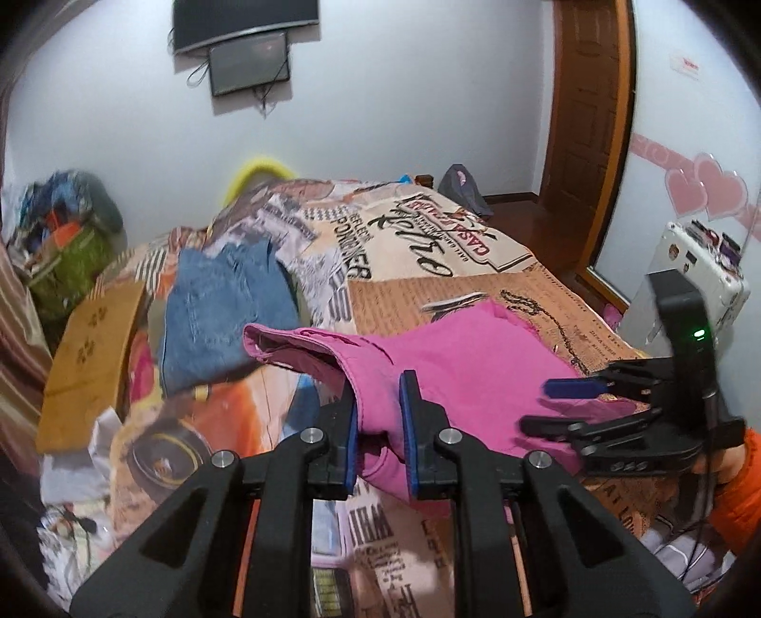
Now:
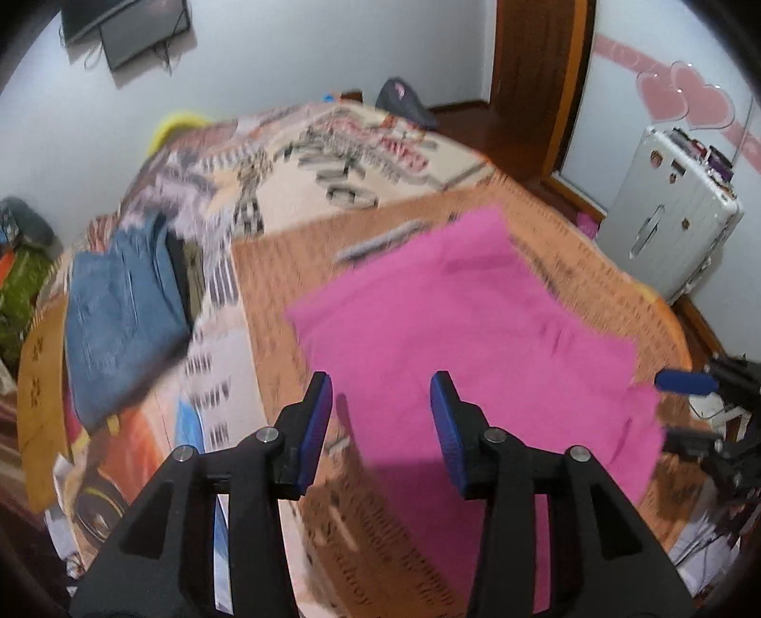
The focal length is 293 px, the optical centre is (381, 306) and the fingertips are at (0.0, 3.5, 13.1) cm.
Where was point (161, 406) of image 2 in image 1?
[265, 387]
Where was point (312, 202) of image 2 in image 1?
[407, 264]
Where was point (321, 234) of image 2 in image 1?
[413, 287]
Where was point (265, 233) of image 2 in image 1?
[372, 278]
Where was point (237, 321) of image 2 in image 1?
[350, 333]
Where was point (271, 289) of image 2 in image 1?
[376, 317]
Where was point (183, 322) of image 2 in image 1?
[302, 325]
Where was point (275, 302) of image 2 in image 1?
[379, 327]
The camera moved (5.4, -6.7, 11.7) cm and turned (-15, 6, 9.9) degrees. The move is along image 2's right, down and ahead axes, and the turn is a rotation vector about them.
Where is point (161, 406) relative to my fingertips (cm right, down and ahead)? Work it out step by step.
In image 1: (265, 387)
Lens distortion: too large to triangulate
Depth by eye ≈ 22.0 cm
Right of the camera ≈ -22.2 cm
Down from the camera ≈ 10.1 cm
Offset = (right, down, depth) - fingertips = (-22.2, 10.1, 22.0) - (0.0, 3.5, 13.1) = (-22.2, 6.6, 8.9) cm
Between the fingers? no
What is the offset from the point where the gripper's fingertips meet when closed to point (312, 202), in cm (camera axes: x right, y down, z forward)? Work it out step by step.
In image 1: (407, 264)
Lens distortion: too large to triangulate
Depth by eye ≈ 33.1 cm
Right of the camera ≈ -8.3 cm
Down from the camera ≈ -12.6 cm
Offset = (right, down, depth) - fingertips = (-8.3, -12.6, 33.1) - (0.0, 3.5, 13.1) = (-8.3, -16.1, 20.0) cm
Between the fingers? no
